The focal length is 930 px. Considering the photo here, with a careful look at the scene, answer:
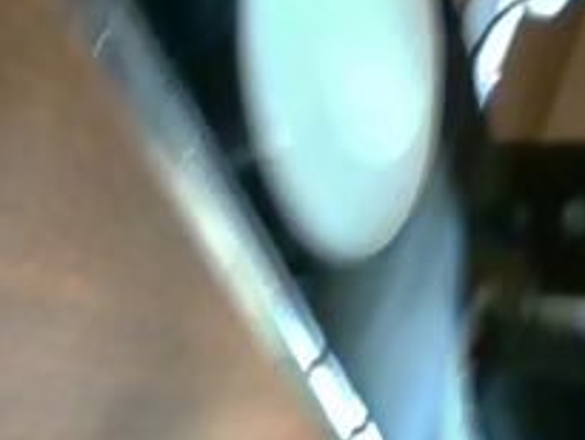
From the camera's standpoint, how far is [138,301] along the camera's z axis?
15.98 inches

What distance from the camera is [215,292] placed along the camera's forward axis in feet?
1.52

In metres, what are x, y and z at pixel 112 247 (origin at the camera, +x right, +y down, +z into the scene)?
(-0.071, 0.010, 0.376)

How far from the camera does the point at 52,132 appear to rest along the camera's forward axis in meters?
0.32

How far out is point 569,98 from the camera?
1.08m

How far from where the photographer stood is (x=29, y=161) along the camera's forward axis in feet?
1.04

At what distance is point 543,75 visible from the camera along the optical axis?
0.93m

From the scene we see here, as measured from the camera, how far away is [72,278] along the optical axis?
360 mm

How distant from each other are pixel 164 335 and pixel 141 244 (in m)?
0.06

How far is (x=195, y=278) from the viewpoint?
1.447 ft

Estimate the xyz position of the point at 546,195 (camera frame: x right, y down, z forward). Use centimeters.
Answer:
(7.3, -0.7, 26.1)

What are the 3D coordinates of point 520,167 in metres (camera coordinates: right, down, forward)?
(0.066, -0.015, 0.265)

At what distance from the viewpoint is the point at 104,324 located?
388 mm
